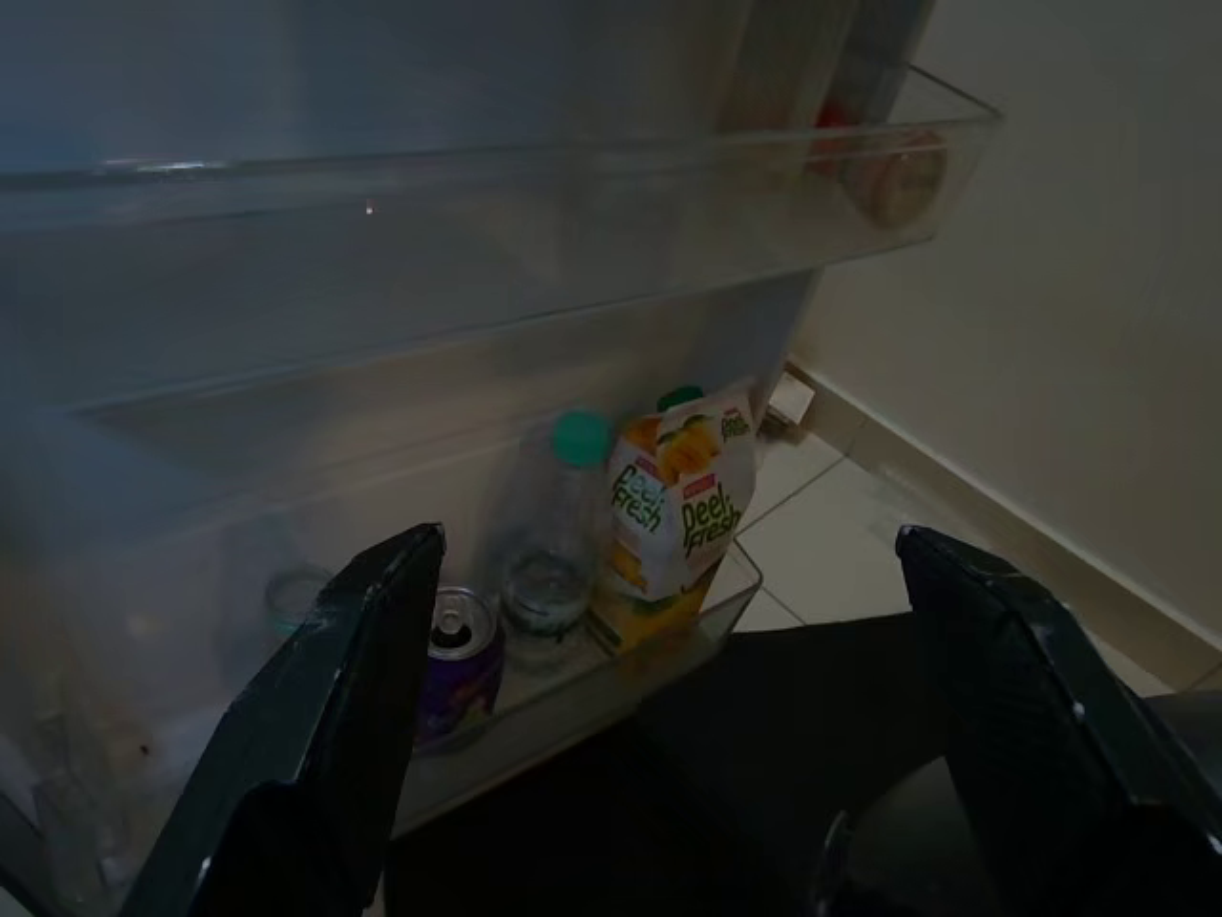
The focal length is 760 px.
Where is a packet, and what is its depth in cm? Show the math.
Pixel: (680, 459)
Opposite edges: (612, 508), (737, 523)
Apparent size = √((737 − 612)² + (523 − 508)²) = 126 px
Physical size ≈ 8.5 cm
Depth = focal length × physical size ÷ apparent size = 760 × 8.5 ÷ 126 = 51.3 cm
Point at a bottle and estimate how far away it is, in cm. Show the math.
Pixel: (554, 568)
Opposite edges: (526, 533), (600, 551)
Apparent size = √((600 − 526)² + (551 − 533)²) = 76 px
Physical size ≈ 5.1 cm
Depth = focal length × physical size ÷ apparent size = 760 × 5.1 ÷ 76 = 51.0 cm
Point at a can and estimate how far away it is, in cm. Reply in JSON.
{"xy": [464, 669], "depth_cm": 44.5}
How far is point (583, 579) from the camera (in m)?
0.507
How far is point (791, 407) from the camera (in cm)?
125.6
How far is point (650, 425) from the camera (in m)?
0.465
